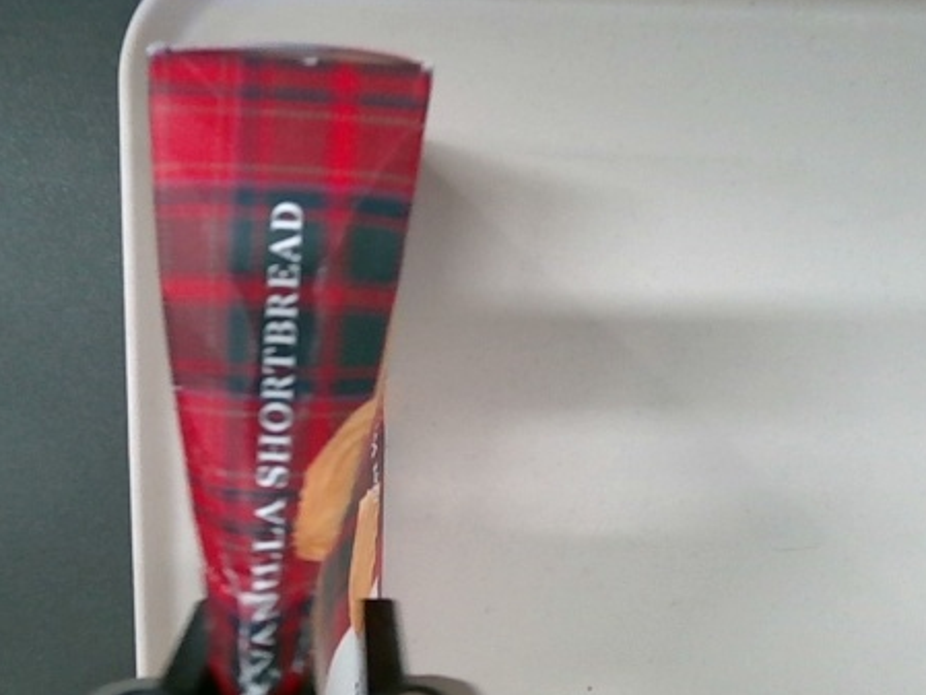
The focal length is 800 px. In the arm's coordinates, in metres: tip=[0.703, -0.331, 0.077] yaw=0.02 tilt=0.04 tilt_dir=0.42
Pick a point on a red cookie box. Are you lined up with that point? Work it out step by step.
Red cookie box: pixel (279, 347)
Going straight down, the gripper lands at: (289, 635)
Gap right in the picture ≈ 0.001 m
Gap up in the picture ≈ 0.064 m
Picture right, in the arm's axes = (cos(yaw), sin(yaw)) = (cos(0.02), sin(0.02)) = (1.000, 0.020)
Picture up, in the arm's axes = (-sin(yaw), cos(yaw)) = (-0.020, 1.000)
Move = gap right × picture right + gap up × picture up = 0.001 × (1.000, 0.020) + 0.064 × (-0.020, 1.000) = (0.000, 0.064) m
Target = tip + move = (0.703, -0.331) + (0.000, 0.064) = (0.703, -0.267) m
Distance to move = √(0.000² + 0.064²) = 0.064 m
Lined up (within 0.02 m)? 0.064 ≥ 0.02, so no
